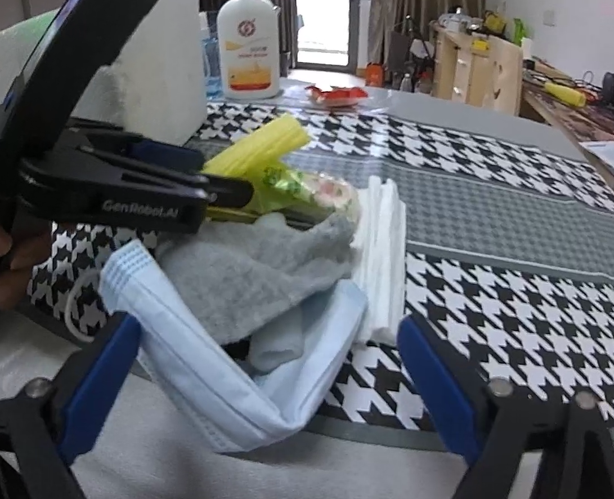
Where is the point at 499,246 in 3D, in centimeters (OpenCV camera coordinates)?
(13.0, 0.1, 20.7)

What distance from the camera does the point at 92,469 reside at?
95 mm

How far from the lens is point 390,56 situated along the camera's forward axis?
2.794m

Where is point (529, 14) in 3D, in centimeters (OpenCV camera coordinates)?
(151.1, -143.8, 148.3)

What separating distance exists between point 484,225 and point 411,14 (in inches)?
133.88

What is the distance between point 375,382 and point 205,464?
76mm

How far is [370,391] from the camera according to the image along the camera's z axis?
135mm

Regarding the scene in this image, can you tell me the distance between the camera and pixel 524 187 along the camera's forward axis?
27.1 cm

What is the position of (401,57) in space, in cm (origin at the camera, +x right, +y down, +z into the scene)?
(90.7, -170.8, 270.3)

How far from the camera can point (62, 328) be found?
144 mm

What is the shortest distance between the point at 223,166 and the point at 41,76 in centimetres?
11.0

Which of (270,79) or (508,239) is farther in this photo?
(270,79)

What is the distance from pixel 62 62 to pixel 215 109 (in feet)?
1.022

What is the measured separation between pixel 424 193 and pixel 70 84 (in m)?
0.239

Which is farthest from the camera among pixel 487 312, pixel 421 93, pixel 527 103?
pixel 421 93

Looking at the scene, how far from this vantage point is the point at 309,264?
0.512 feet

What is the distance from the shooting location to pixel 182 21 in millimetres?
254

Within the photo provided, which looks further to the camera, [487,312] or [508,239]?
[508,239]

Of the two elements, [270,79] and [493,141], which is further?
[270,79]

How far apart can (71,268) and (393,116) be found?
0.357 m

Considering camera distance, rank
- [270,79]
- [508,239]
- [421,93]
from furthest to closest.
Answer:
[421,93], [270,79], [508,239]

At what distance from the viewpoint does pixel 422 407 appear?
12.9 cm

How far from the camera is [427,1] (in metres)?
2.528
